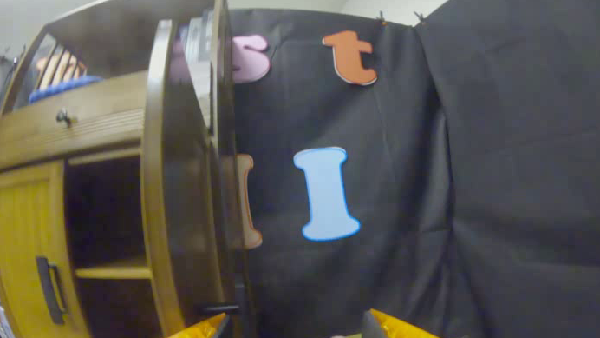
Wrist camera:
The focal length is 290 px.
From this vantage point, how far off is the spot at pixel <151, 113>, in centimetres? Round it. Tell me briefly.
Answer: Approximately 14 cm.
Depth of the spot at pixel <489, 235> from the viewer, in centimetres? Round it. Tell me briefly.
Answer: The camera is 70 cm from the spot at pixel <489, 235>.
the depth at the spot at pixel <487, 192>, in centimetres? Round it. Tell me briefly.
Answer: Around 74 cm.
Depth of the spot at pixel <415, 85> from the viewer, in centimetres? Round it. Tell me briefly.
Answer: Approximately 100 cm.
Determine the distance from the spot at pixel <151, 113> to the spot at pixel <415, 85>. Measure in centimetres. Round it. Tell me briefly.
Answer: Looks like 107 cm.
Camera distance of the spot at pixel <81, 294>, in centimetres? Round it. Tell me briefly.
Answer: 34 cm from the camera.
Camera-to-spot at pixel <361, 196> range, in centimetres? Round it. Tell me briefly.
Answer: The depth is 85 cm.
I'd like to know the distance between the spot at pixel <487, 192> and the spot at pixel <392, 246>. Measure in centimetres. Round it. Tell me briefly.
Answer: About 37 cm, straight-line.
